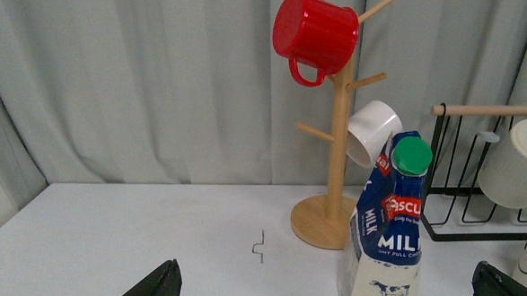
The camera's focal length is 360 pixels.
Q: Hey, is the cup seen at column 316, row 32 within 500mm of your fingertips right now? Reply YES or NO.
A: YES
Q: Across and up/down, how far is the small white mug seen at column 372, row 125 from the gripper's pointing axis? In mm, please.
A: Right: 101mm, then down: 90mm
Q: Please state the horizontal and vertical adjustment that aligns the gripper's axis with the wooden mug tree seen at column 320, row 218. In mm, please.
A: Right: 40mm, then down: 233mm
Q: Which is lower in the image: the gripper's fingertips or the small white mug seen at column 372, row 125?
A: The gripper's fingertips
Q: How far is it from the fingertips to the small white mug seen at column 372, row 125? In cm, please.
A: ~38.5cm
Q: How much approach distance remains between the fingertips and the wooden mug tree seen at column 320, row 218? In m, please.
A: ~0.357m
